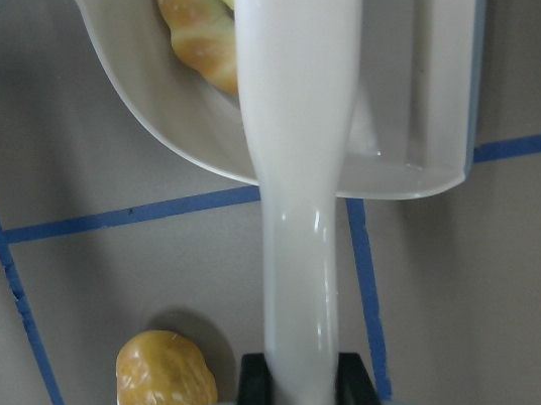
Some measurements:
- If I'm looking through this camera, how far away is the point at <353, 198>?
a: 73 mm
b: 38 mm
c: 140 mm
d: 269 mm
- d
- how much behind the point at <279, 226> is the point at <347, 324>
a: 265 mm
b: 97 mm
c: 161 mm
- c
- As seen in the photo, which lies farther from the camera: the point at <517, 241> or the point at <46, 297>?
a: the point at <46, 297>
b: the point at <517, 241>
- a
